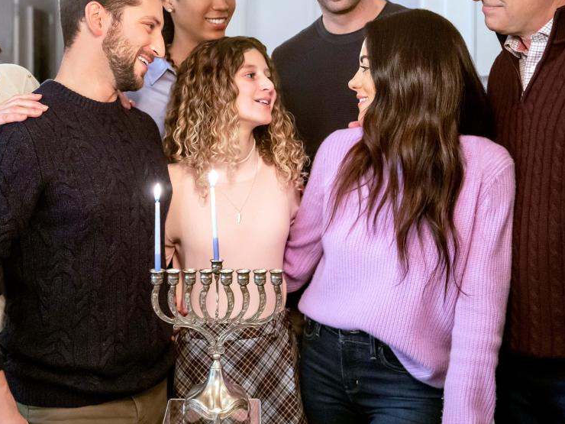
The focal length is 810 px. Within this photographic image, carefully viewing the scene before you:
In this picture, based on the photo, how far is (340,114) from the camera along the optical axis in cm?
234

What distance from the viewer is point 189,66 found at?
1988 mm

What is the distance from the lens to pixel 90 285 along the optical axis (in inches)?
58.1

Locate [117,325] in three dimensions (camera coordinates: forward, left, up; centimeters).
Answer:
(151, 31, -21)

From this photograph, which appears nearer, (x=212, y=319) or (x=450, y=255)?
(x=212, y=319)

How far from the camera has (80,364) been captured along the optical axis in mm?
1486

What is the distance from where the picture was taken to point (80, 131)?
59.4 inches

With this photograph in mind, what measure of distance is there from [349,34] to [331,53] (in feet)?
0.25

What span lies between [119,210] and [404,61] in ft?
2.08

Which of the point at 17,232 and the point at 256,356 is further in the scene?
the point at 256,356

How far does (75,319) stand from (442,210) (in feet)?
2.36

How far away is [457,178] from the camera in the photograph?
1580 mm

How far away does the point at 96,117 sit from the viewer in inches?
61.2

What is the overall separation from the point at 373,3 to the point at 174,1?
615mm

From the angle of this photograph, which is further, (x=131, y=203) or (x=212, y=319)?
(x=131, y=203)

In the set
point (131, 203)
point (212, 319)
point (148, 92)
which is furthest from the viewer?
point (148, 92)

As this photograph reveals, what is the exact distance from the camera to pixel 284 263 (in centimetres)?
190

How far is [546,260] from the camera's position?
160 cm

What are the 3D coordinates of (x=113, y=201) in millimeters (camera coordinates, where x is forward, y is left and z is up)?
(1497, 316, 20)

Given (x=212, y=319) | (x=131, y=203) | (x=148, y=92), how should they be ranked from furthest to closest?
(x=148, y=92) > (x=131, y=203) > (x=212, y=319)

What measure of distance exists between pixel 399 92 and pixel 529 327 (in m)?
0.54

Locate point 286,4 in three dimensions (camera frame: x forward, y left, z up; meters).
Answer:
(8.19, -0.04, 2.11)

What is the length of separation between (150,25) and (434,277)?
2.46ft
